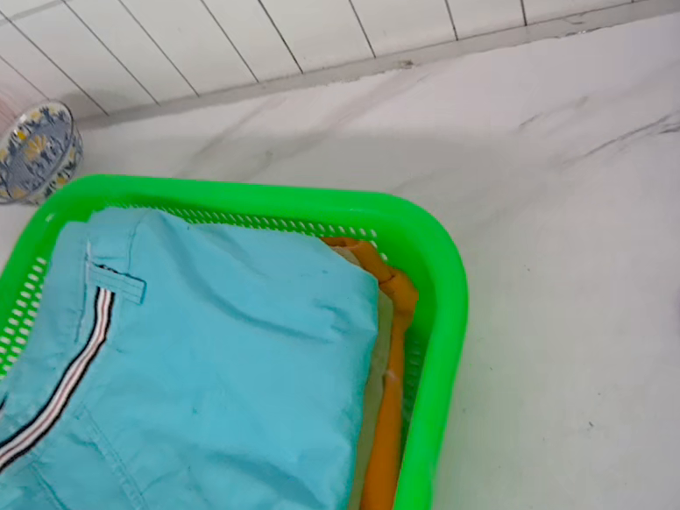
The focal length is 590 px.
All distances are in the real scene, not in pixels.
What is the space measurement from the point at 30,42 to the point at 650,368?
2.005ft

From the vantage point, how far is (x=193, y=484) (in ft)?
1.112

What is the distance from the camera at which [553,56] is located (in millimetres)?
470

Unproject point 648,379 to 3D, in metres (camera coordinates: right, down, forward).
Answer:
(0.175, 0.065, 0.352)

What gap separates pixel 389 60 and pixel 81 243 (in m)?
0.309

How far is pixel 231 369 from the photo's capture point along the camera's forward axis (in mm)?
348

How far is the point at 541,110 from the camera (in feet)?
1.488

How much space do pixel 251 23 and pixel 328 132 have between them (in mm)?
118

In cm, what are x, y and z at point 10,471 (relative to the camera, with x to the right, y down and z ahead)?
(-21.2, 12.8, 37.3)

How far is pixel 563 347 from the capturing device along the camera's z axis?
1.238 ft

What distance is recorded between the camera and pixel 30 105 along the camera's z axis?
0.676m

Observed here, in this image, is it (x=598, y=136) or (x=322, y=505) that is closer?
(x=322, y=505)

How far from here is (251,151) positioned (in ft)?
1.869

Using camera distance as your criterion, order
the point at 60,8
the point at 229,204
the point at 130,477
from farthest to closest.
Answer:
the point at 60,8, the point at 229,204, the point at 130,477

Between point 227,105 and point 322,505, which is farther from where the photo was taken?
point 227,105

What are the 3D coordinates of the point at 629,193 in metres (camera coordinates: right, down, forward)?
(0.190, -0.039, 0.399)

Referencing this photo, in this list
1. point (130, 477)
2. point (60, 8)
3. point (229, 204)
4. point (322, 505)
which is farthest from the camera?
point (60, 8)

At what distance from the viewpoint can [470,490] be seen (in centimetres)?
36.8

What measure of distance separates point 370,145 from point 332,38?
0.337 ft

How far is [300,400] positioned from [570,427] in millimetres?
161

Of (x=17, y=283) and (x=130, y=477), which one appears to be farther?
(x=17, y=283)

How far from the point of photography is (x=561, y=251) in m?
0.402

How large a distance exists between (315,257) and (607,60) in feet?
0.906
